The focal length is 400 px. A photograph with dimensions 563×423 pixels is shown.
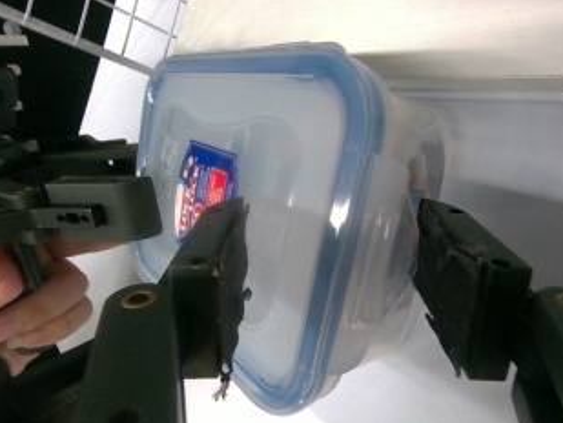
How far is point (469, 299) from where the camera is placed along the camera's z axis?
0.229 feet

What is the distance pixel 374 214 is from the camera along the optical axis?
0.235 feet

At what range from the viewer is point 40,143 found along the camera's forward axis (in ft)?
0.71

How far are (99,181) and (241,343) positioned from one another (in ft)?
0.28

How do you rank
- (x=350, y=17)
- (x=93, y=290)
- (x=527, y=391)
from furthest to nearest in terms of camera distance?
(x=93, y=290), (x=350, y=17), (x=527, y=391)

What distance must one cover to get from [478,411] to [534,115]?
0.09 meters

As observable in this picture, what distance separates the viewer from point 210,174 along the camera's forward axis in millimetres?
111

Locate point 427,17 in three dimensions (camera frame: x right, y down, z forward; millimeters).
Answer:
(48, -63, 128)

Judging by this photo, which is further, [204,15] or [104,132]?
[104,132]

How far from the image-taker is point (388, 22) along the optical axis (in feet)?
0.45

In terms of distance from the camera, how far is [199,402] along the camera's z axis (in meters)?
0.21

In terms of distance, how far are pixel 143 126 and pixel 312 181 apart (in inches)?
4.67

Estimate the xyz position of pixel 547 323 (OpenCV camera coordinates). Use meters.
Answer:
(0.042, 0.018, 0.061)

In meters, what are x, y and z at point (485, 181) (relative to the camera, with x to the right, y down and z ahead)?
(0.062, -0.009, 0.118)

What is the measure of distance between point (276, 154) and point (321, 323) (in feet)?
0.12

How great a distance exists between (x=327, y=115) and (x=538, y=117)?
0.07 metres

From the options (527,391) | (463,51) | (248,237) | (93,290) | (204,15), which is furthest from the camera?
(93,290)

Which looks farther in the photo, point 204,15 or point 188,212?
point 204,15

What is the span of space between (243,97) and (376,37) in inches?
2.73

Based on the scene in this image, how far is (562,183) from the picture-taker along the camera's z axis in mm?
103

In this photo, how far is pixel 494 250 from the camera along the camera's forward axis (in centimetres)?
7.1

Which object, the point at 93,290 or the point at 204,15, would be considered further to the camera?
the point at 93,290

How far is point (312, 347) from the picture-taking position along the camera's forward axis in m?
0.08
